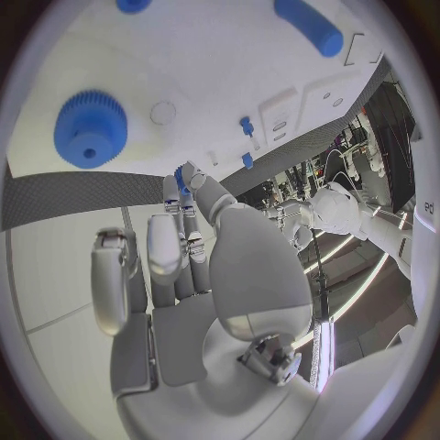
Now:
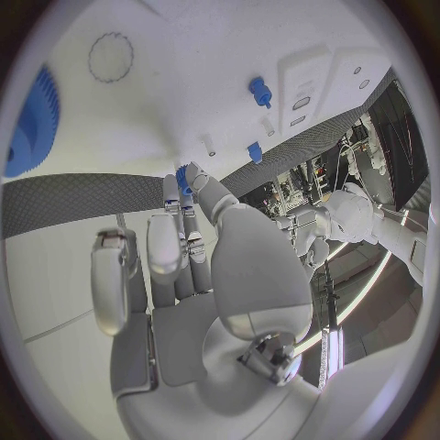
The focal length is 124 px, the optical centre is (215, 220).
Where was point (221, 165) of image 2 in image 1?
[221, 170]
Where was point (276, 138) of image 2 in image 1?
[263, 150]
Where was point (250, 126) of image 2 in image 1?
[242, 143]
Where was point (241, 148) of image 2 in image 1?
[237, 157]
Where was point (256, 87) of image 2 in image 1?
[244, 123]
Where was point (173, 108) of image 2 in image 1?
[193, 138]
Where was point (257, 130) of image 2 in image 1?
[247, 146]
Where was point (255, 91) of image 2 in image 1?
[243, 125]
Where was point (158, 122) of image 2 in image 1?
[183, 145]
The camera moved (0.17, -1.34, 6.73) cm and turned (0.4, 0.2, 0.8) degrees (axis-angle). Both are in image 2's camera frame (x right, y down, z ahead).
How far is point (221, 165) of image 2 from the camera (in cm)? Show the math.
Same point in image 1: (221, 170)
Lens distortion: too large to triangulate
Estimated depth ≈ 21.4 cm
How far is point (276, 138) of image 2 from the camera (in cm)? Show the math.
Same point in image 1: (263, 150)
Lens distortion: too large to triangulate
Estimated depth ≈ 19.0 cm
